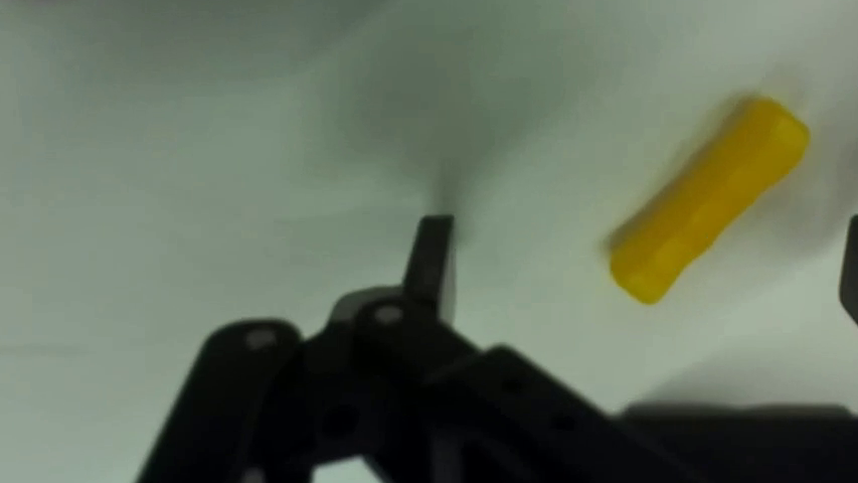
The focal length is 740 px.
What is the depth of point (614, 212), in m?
0.174
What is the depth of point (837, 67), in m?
0.162
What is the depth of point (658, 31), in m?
0.157
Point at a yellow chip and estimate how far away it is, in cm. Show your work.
Location: (709, 199)
Endpoints: (624, 287), (791, 113)
Size in the image = sqrt((791 - 624)**2 + (287 - 113)**2) = 241 px
Physical size ~ 5.4 cm
Distance from the camera = focal length * physical size / size in the image = 740 * 5.4 / 241 = 16.6 cm
